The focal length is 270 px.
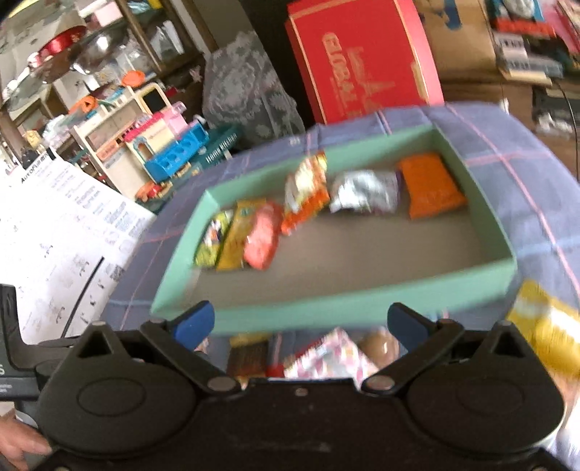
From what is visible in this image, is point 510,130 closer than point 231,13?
Yes

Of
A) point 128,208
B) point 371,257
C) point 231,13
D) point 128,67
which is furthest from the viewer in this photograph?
point 231,13

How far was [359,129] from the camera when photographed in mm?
499

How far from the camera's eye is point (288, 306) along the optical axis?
21.9 cm

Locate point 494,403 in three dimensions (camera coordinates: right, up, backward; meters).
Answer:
(0.043, -0.036, -0.039)

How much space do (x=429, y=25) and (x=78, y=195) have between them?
41.60 inches

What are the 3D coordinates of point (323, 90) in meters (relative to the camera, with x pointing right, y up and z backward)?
(0.060, 0.376, -0.611)

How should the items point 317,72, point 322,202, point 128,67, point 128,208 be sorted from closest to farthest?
point 322,202
point 317,72
point 128,208
point 128,67

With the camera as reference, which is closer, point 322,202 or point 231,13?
point 322,202

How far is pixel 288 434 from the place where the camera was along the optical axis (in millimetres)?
41

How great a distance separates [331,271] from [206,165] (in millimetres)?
796

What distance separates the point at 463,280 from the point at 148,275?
49.3cm

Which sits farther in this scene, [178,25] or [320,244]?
[178,25]

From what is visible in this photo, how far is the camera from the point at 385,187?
0.315 m

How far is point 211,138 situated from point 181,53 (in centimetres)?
59.0

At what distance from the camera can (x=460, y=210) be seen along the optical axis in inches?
10.53

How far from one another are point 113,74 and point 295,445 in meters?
1.486

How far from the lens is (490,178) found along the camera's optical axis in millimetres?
285

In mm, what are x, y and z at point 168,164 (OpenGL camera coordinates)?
(-475, 267, -867)

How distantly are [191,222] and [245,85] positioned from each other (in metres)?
0.851

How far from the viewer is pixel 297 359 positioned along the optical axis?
0.219m

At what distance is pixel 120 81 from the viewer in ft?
2.795

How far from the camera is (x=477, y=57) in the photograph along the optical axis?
1.564 feet
